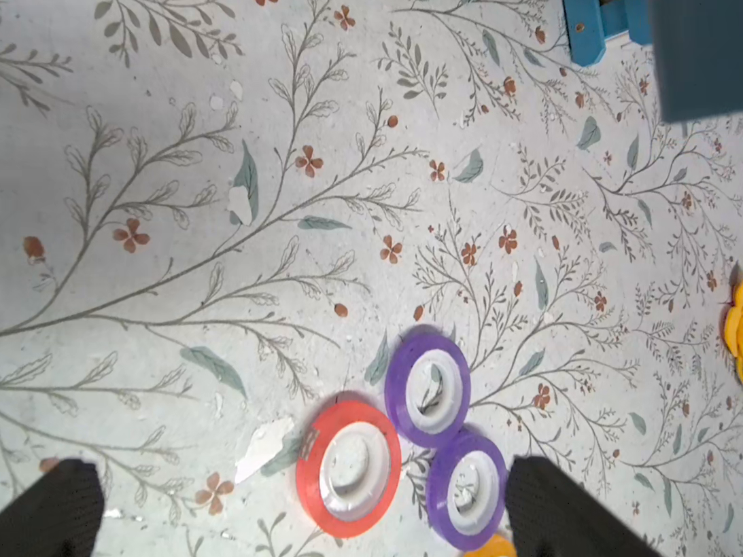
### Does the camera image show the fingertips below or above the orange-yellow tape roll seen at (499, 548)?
In the camera image, the fingertips are above the orange-yellow tape roll seen at (499, 548).

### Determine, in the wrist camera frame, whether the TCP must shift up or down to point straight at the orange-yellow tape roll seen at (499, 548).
Down, in the camera frame.

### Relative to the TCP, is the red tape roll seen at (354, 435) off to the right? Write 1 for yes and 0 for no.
1

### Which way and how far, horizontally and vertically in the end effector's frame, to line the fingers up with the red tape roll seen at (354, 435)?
To line the gripper up with the red tape roll seen at (354, 435) in its own frame, it should move 1.8 cm to the right and 9.2 cm down.

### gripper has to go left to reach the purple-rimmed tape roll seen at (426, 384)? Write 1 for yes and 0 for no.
0

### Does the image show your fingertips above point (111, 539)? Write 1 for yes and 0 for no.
1.

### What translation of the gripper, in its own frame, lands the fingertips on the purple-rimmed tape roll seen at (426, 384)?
The gripper should go 5.9 cm to the right, 9.2 cm down and 11.7 cm forward.

